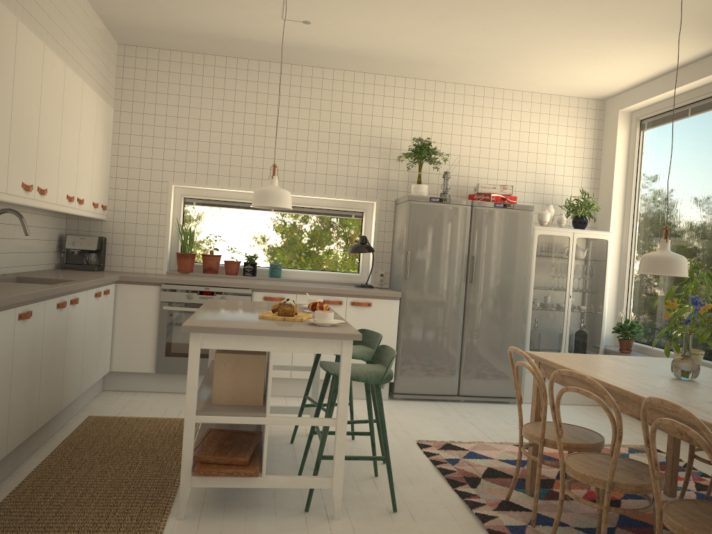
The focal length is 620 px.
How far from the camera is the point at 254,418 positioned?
277 cm

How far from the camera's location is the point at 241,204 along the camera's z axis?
18.7 ft

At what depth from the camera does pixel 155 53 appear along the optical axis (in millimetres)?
5387

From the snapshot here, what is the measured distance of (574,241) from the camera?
218 inches

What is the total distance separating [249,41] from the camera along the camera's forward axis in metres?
5.04

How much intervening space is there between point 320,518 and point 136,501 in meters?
0.85

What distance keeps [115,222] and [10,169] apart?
2.13 meters

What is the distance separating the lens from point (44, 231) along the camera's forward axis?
4781 millimetres

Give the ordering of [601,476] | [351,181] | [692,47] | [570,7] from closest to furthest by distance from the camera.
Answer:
[601,476], [570,7], [692,47], [351,181]

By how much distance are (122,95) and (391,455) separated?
380cm

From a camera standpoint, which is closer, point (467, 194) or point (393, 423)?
point (393, 423)

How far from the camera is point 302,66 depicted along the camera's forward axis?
5583 millimetres

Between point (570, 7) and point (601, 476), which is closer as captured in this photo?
point (601, 476)

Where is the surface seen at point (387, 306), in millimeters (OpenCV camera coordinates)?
(266, 368, 5183)

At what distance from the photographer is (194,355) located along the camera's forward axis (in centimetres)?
271

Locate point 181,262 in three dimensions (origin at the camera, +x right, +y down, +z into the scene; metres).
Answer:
(-1.53, 0.00, 5.43)

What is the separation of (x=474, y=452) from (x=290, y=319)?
167cm

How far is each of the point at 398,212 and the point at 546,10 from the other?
2138 mm

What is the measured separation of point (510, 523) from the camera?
2.87m

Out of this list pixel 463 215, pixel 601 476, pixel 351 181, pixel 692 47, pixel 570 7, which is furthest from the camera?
pixel 351 181

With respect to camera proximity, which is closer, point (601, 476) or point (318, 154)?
point (601, 476)

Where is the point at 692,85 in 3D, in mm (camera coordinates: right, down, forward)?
(2681, -1406, 4907)

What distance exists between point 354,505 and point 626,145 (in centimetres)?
445
